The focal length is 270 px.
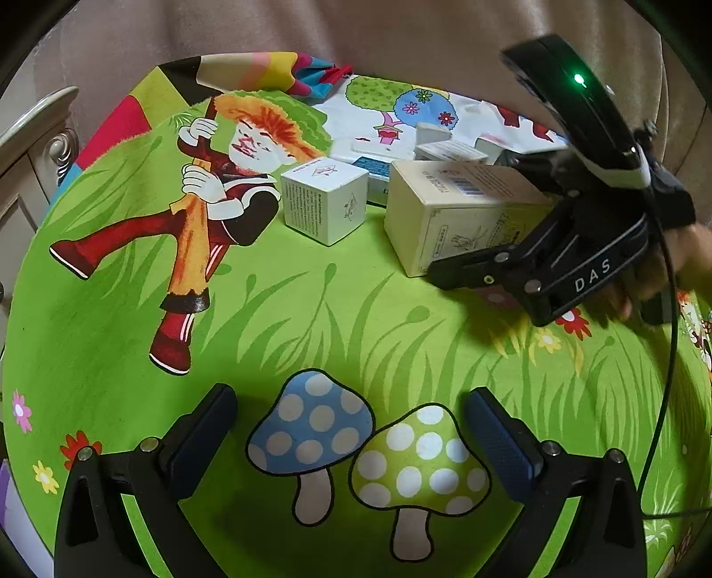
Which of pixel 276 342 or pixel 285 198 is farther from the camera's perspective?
pixel 285 198

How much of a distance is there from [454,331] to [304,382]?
7.8cm

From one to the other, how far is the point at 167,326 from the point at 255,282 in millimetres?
57

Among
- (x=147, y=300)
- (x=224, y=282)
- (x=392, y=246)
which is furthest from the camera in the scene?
(x=392, y=246)

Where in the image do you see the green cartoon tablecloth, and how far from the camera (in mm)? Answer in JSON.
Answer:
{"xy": [311, 311], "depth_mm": 140}

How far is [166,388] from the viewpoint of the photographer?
10.7 centimetres

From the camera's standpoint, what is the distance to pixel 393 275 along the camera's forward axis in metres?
0.16

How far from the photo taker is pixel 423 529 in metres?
0.08

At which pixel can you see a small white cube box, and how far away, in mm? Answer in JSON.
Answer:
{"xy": [324, 205], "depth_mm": 146}

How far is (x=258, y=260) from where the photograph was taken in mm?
162

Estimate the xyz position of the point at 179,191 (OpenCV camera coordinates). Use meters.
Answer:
(-0.115, -0.078, 0.146)

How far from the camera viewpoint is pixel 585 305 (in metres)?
0.15

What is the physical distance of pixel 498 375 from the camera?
0.388ft

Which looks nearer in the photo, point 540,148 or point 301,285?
point 301,285

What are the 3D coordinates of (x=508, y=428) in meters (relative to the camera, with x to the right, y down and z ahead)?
(0.053, 0.041, 0.075)

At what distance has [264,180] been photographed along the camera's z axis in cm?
19.7

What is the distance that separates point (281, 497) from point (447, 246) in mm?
142

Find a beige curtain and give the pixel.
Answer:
[400,35]

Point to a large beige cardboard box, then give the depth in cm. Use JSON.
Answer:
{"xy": [450, 213], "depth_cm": 12.2}

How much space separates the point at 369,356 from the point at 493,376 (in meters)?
0.06

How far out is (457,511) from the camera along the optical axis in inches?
3.19
